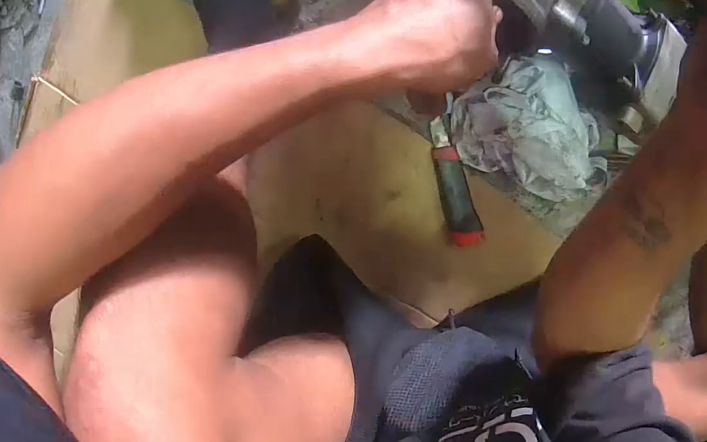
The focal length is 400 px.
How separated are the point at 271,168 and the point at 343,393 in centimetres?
28.0

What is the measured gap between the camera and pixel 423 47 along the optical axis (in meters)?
0.187

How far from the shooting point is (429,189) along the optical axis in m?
0.471

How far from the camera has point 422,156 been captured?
46.1 cm

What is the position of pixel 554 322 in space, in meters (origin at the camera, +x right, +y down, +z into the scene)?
(0.144, 0.073, 0.252)

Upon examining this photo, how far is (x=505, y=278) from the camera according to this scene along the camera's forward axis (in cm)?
49.8

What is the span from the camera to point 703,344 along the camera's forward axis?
33.0cm

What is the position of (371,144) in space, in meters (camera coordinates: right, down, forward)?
(0.021, -0.090, 0.463)

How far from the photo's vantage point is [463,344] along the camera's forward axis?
1.299 ft

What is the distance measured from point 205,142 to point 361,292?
326 mm

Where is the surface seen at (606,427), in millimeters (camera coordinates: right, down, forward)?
(160, 133, 190)

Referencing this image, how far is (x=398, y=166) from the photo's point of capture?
467mm

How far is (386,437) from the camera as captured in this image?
303mm

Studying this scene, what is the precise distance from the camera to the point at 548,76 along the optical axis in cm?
38.1
